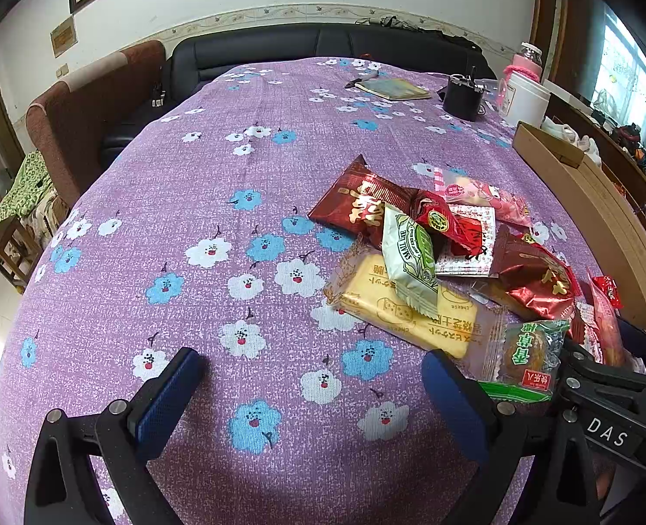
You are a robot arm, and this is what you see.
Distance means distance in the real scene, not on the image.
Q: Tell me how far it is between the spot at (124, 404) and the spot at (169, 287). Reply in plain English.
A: Close to 81 mm.
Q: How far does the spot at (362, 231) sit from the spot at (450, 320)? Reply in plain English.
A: Estimated: 67 mm.
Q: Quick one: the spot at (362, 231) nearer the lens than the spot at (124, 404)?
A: No
